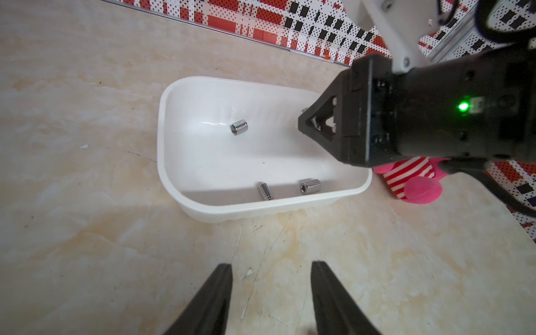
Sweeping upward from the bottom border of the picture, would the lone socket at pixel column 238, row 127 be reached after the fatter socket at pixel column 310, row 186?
yes
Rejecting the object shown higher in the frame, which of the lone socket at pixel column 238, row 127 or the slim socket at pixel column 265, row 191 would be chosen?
the slim socket
